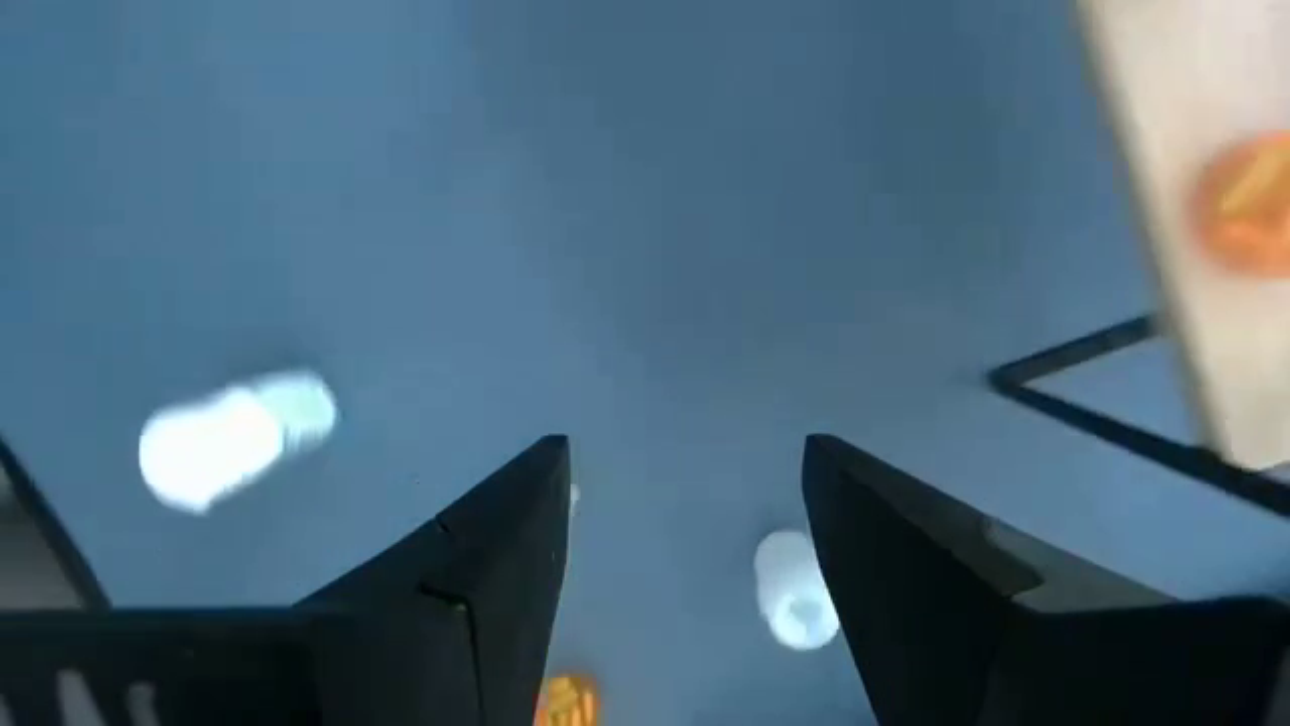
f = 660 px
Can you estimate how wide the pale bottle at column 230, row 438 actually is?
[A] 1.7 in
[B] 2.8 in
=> [A] 1.7 in
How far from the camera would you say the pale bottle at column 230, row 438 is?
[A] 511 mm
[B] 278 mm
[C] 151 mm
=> [B] 278 mm
